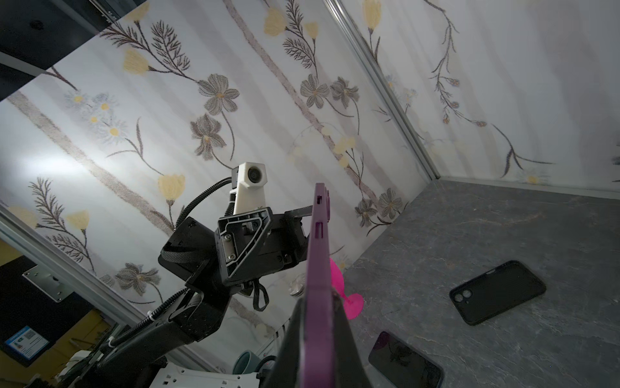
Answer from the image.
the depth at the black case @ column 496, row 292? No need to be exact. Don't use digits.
forty-three centimetres

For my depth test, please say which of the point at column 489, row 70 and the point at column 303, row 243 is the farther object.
the point at column 489, row 70

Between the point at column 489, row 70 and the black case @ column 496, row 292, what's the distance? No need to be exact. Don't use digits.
forty-five centimetres

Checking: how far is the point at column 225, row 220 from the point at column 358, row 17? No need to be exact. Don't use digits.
seventy-one centimetres

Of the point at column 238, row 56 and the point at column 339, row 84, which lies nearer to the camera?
the point at column 238, row 56

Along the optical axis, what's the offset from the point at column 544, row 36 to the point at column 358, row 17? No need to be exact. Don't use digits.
twenty-eight centimetres

